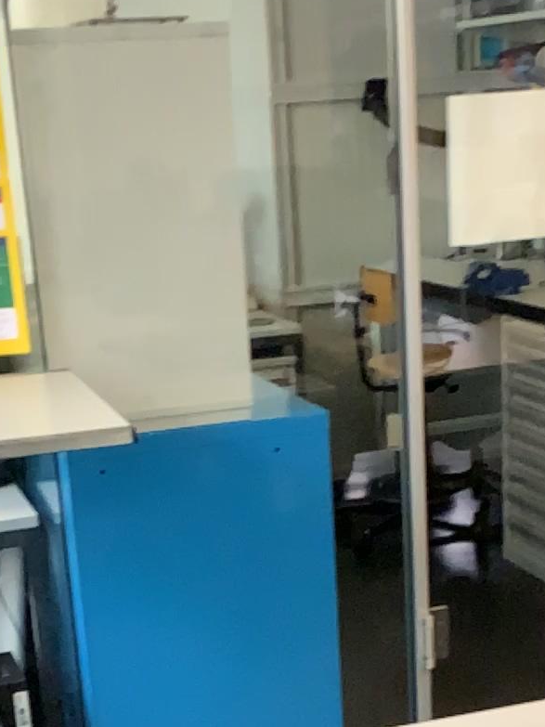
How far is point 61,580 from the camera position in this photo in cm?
301

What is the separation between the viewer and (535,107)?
127 inches

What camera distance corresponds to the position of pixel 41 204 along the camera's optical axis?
2903mm

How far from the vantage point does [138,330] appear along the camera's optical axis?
9.87 ft

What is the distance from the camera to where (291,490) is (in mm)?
3189

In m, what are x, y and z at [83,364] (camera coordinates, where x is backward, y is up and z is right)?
(-2.98, 0.00, -0.38)

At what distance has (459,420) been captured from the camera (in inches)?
193

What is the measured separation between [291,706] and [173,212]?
1.13 m

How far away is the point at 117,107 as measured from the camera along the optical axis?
2929mm

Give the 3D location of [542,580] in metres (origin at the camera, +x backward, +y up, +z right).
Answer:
(-4.71, -0.70, 0.88)

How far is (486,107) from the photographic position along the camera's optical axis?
3288 millimetres

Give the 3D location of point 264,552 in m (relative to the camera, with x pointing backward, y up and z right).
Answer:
(-3.17, -0.41, -0.02)

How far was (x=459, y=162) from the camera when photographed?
3290 millimetres
